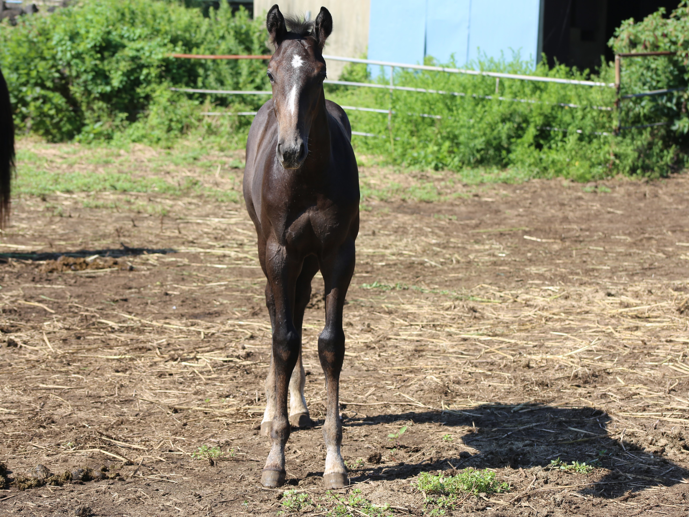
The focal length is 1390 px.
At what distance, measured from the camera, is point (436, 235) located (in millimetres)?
16793

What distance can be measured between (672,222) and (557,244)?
8.08ft

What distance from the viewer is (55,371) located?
30.1 feet

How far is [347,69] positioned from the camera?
118ft

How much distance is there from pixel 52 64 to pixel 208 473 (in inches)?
927

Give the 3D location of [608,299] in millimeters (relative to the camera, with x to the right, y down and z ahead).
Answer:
(2277, 354, 12016)

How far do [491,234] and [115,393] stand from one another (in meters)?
8.95

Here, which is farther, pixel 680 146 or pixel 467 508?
pixel 680 146

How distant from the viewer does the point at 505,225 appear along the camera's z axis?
1779 centimetres

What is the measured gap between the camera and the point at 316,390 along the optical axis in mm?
8915

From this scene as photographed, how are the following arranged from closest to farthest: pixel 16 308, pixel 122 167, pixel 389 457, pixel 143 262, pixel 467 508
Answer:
pixel 467 508
pixel 389 457
pixel 16 308
pixel 143 262
pixel 122 167

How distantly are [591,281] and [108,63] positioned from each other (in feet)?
60.2

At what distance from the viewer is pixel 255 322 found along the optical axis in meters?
11.1

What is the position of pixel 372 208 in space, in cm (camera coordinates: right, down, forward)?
(39, -68, 1922)

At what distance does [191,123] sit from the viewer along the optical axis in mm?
28839

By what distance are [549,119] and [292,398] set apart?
662 inches

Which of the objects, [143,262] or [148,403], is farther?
[143,262]

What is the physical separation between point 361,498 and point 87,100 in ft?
80.0

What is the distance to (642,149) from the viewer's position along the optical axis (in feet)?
76.2

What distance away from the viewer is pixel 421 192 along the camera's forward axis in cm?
2118

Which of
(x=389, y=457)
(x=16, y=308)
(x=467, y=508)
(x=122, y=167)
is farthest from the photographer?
(x=122, y=167)

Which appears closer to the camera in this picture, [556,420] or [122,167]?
[556,420]

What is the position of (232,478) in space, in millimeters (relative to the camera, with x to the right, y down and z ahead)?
(-534, 1051, 6650)
